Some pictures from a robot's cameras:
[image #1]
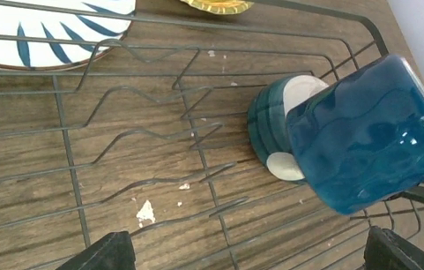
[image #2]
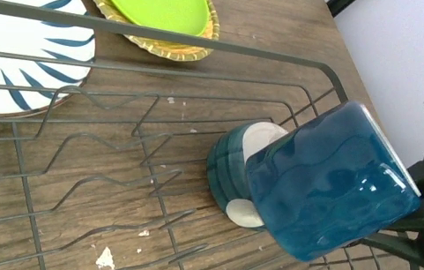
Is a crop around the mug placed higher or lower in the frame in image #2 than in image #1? lower
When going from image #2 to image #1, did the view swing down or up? down
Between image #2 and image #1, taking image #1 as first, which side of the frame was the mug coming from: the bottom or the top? the top
